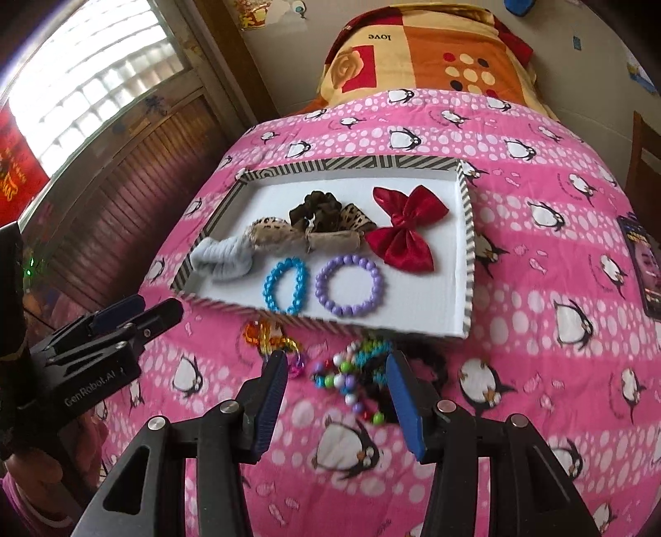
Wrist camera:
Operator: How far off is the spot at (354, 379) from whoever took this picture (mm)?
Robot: Its depth is about 183 mm.
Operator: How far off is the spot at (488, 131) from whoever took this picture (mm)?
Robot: Its depth is about 295 mm.
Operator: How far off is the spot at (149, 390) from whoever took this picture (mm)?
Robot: Its depth is about 250 mm.
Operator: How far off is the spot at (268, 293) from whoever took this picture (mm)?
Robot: Its depth is about 260 mm.
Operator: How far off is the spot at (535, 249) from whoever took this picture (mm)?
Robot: Its depth is about 206 mm.
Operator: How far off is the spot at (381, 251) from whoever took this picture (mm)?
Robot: Its depth is about 239 mm.
